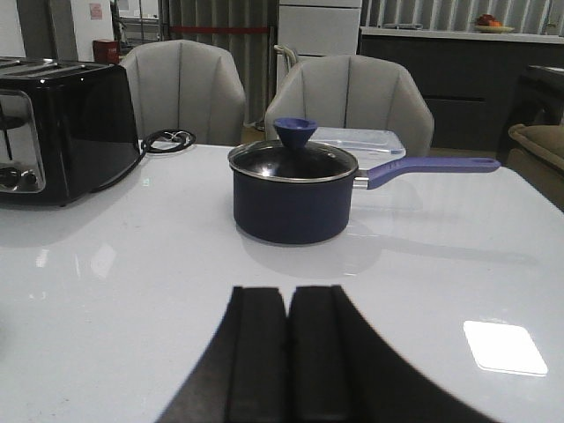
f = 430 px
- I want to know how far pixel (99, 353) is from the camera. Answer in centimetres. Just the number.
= 36.0
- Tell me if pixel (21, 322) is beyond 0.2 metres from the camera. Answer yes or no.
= yes
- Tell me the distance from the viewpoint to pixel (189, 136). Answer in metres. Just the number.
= 0.959
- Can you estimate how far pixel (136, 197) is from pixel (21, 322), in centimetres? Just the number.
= 28.3
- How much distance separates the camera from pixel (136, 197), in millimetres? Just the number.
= 650
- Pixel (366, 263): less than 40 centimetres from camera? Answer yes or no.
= no
